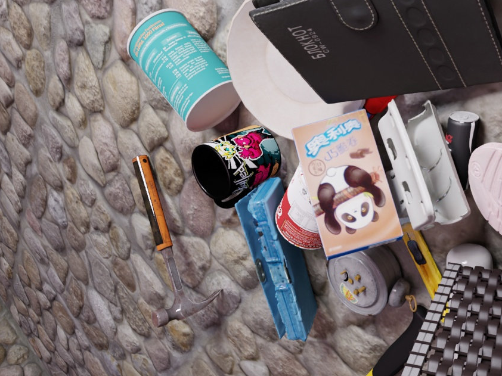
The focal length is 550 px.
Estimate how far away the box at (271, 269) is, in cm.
79.6
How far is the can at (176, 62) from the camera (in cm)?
77.9
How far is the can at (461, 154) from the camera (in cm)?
57.7
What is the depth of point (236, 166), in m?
0.751
